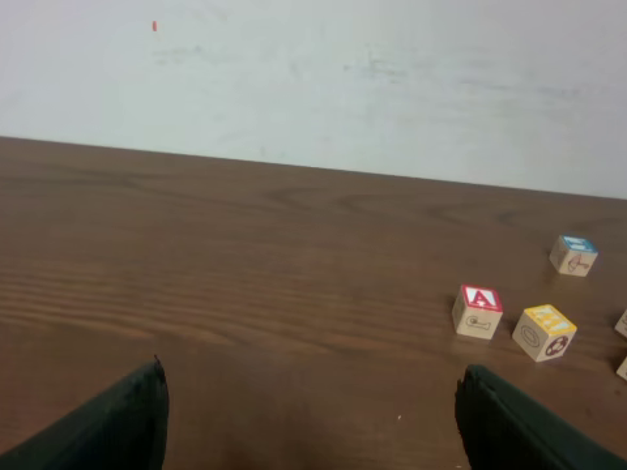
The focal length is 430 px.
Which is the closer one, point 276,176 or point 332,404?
point 332,404

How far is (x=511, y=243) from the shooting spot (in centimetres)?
48.7

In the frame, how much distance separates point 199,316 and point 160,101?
0.354m

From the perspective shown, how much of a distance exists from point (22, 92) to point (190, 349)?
0.484 metres

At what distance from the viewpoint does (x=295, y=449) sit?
0.255 m

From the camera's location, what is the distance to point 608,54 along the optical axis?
0.524 m

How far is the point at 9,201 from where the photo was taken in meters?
0.458

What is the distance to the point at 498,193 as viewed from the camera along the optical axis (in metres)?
0.599

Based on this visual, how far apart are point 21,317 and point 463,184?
545mm

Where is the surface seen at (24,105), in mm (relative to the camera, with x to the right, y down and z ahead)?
(-398, -179, 578)

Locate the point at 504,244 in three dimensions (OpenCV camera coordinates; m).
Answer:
(0.218, 0.011, 0.482)

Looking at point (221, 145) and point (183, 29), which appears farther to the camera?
point (221, 145)

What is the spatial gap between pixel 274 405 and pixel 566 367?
23.2 cm

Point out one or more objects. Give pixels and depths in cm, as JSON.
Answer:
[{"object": "red cube", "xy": [480, 311], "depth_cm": 33.6}]

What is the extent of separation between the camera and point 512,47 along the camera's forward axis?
1.717ft

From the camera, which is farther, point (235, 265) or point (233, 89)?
point (233, 89)

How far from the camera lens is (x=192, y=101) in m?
0.566

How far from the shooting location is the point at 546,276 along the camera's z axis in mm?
437
